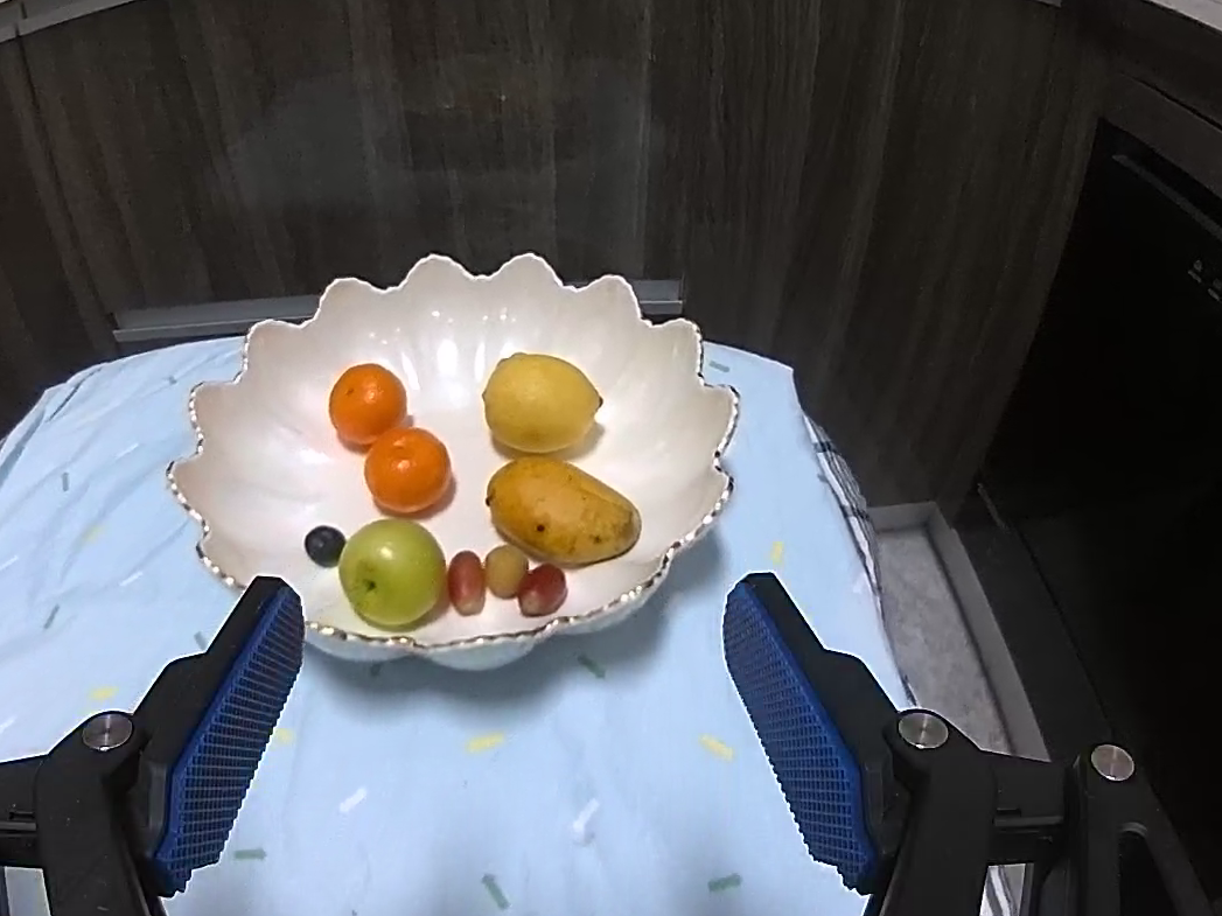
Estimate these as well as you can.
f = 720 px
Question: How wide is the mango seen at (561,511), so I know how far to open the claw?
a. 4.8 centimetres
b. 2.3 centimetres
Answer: a.

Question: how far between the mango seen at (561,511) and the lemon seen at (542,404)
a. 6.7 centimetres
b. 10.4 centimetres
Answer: a.

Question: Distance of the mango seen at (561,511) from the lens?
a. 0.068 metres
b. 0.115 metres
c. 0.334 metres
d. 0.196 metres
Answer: c.

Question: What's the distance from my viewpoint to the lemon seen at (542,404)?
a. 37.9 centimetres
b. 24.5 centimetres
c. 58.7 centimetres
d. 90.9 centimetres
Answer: a.

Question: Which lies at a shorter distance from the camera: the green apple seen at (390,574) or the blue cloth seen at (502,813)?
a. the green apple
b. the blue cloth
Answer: b.

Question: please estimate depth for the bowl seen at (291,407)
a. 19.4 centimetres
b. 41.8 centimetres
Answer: b.

